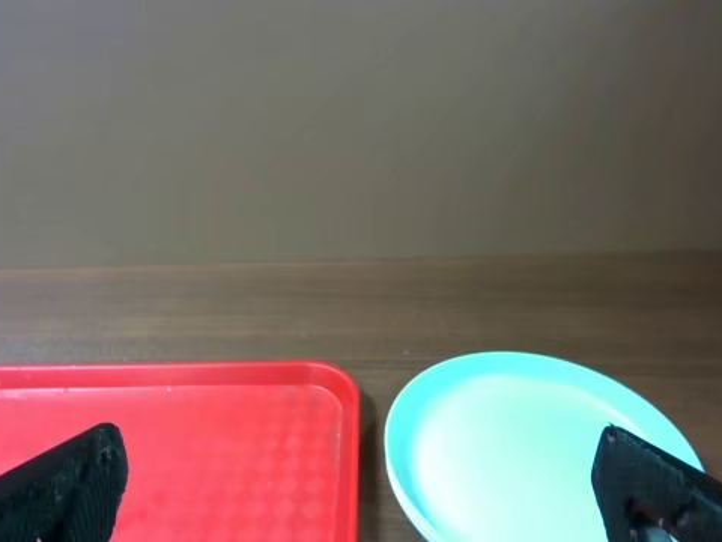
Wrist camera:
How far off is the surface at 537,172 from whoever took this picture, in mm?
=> 579 millimetres.
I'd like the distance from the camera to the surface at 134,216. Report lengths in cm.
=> 61.6 centimetres.
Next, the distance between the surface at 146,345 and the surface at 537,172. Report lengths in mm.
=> 472 millimetres.
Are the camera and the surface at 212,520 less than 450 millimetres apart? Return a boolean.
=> True
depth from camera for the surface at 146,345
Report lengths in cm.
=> 47.6 centimetres.
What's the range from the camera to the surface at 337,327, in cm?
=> 49.1 centimetres.
